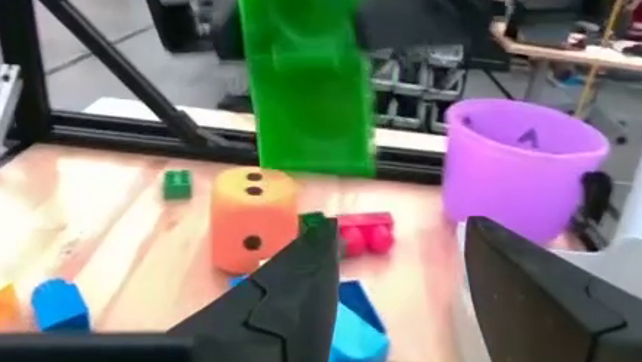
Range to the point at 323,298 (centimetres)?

Around 8.3 centimeters

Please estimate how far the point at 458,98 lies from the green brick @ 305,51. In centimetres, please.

Around 224.0 centimeters

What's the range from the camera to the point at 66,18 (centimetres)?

Around 58.5 centimeters

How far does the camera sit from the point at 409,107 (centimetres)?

Around 230.8 centimeters

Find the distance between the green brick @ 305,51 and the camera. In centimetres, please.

Around 12.9 centimeters

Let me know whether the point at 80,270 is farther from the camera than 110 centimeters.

No

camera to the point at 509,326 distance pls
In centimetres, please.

Around 8.1 centimeters

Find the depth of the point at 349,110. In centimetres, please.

Around 13.4 centimeters

